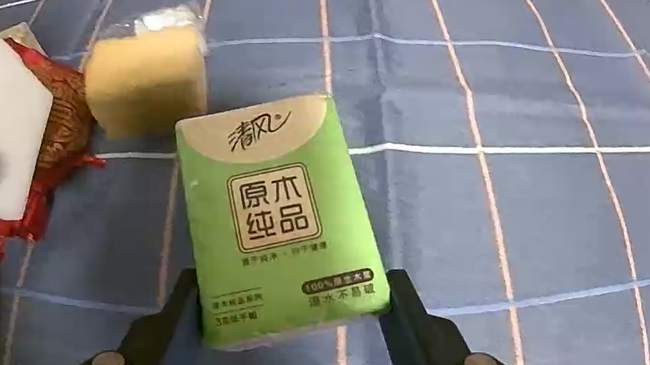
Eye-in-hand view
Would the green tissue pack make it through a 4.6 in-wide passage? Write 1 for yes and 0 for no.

1

